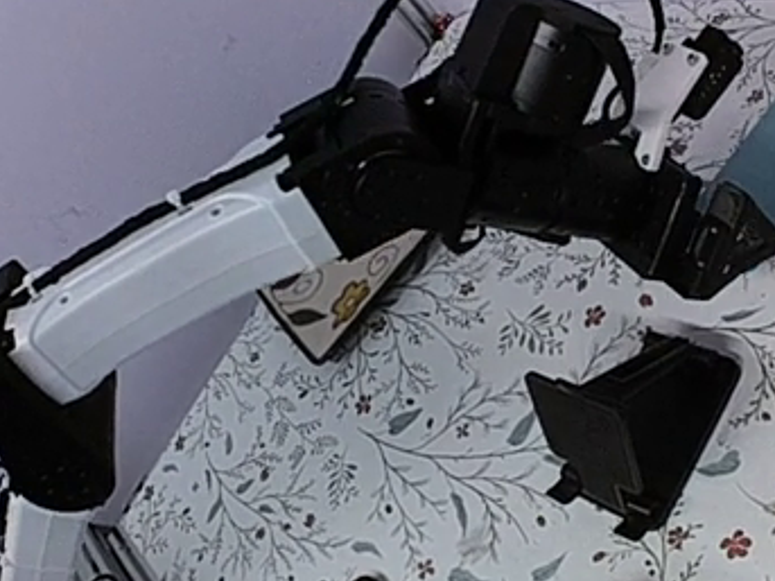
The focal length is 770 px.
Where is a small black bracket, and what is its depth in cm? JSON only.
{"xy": [627, 432], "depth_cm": 36.9}
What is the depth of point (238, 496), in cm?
65.2
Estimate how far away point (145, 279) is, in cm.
35.6
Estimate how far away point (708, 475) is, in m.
0.414
